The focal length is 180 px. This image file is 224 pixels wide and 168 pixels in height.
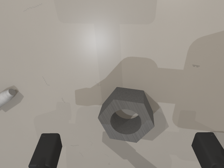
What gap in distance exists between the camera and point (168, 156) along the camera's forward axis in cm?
15.0

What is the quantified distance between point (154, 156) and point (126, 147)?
0.02m

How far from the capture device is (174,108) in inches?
5.08

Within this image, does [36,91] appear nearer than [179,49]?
No

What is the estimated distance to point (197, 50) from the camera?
0.358 feet

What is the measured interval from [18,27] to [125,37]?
0.07m

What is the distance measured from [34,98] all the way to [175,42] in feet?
0.36

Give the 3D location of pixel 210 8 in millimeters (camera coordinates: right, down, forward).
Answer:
(53, -41, 98)

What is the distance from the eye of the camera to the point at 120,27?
10.9cm

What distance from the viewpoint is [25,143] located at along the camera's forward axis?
0.546ft

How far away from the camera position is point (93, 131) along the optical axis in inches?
5.86

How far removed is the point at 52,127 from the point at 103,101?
53mm

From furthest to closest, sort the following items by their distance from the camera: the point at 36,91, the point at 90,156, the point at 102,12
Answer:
the point at 90,156 > the point at 36,91 > the point at 102,12

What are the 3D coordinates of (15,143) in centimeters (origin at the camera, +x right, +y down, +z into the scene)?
(-8.9, 5.4, 16.9)

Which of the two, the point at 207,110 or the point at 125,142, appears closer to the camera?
the point at 207,110

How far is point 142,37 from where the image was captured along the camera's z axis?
11.0 cm

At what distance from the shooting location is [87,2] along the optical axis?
4.17 inches

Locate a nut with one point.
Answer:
[124,125]
